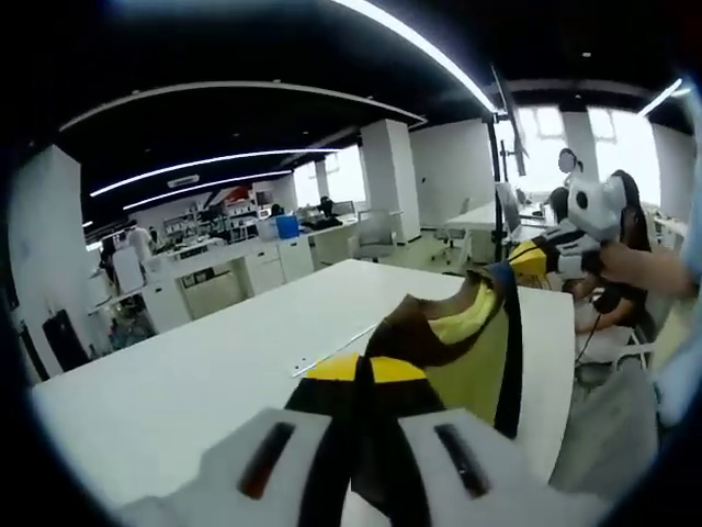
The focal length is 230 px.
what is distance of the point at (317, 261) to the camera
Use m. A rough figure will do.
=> Around 4.09 metres.
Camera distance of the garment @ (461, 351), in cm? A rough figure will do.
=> Roughly 14 centimetres.
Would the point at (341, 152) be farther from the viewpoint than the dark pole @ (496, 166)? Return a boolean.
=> true
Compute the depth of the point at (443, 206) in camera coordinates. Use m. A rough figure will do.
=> It's 4.88 metres away.
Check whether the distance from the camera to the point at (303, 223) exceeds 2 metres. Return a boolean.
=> true
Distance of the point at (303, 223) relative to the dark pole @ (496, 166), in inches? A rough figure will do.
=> Roughly 94 inches.
